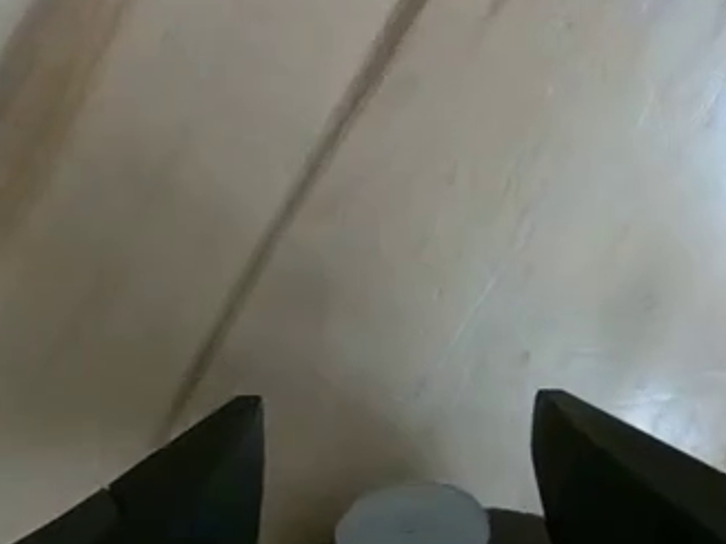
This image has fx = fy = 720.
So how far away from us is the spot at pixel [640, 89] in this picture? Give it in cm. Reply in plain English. I'd estimate 13 cm.
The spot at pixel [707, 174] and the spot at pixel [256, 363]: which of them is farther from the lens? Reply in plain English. My answer is the spot at pixel [707, 174].
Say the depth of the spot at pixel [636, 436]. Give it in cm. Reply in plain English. About 9 cm.
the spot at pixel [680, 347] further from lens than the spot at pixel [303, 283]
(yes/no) yes
